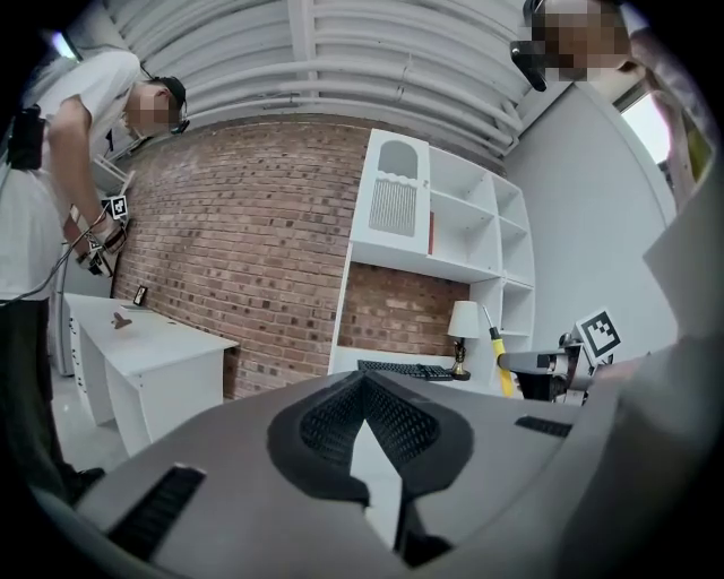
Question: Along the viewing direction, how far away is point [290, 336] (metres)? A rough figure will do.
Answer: 0.84 metres.

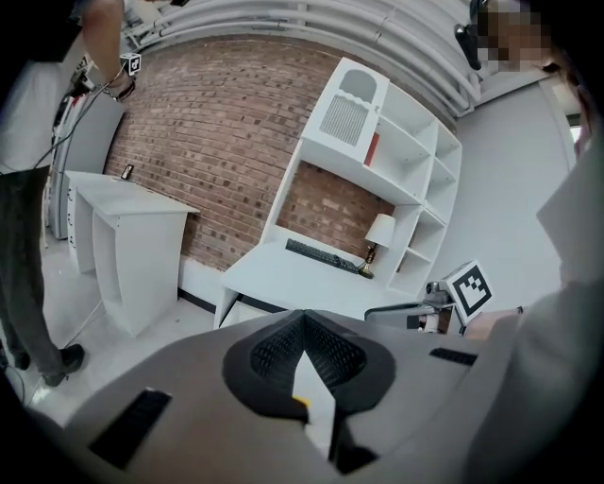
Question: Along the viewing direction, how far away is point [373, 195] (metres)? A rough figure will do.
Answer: 0.92 metres.

